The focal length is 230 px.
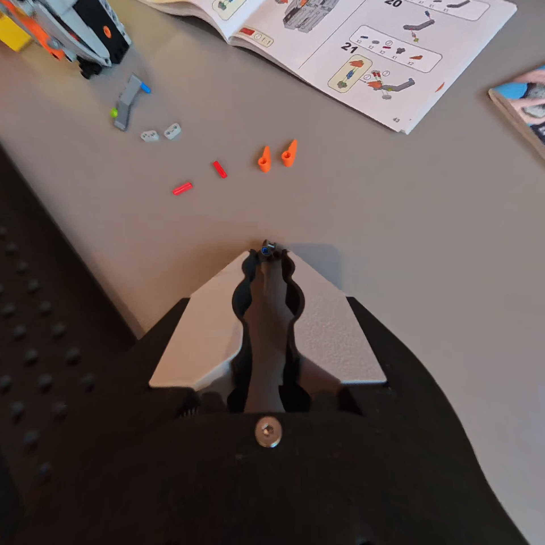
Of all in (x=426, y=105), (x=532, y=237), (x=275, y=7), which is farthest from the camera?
(x=275, y=7)

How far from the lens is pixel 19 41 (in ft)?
0.893

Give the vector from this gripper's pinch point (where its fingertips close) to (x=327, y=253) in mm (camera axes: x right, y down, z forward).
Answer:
(38, 1, -1)

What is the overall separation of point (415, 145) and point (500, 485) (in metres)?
0.196

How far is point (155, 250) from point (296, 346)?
14.8 centimetres

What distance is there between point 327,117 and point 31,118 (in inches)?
12.24

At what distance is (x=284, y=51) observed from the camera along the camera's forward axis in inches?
7.37

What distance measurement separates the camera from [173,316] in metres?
0.086

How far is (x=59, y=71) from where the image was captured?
253 millimetres

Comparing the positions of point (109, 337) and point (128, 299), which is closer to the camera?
point (109, 337)

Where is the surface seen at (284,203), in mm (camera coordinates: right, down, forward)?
(9, -50, 166)

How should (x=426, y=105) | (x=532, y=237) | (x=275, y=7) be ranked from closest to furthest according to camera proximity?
(x=532, y=237)
(x=426, y=105)
(x=275, y=7)

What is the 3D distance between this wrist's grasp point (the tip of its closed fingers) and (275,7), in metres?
0.221

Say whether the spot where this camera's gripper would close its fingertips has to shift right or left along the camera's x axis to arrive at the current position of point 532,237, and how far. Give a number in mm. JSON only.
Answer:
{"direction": "right", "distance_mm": 150}

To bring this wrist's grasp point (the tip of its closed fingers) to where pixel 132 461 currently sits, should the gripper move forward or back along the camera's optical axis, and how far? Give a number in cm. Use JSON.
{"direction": "back", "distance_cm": 10.7}

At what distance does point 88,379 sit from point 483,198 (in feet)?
0.873

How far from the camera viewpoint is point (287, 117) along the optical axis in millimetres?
182

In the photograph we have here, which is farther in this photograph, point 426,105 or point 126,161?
point 126,161

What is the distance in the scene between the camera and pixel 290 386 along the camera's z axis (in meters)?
0.138

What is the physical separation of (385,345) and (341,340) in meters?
0.014

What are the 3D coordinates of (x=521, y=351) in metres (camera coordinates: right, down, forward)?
(0.131, 0.042, 0.120)

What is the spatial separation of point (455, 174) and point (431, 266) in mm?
63

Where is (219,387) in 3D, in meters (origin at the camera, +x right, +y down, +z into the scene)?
(-0.016, 0.034, 0.068)

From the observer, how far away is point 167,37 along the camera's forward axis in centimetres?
23.1

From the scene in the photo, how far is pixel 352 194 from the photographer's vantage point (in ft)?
0.516

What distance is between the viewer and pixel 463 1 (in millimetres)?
172
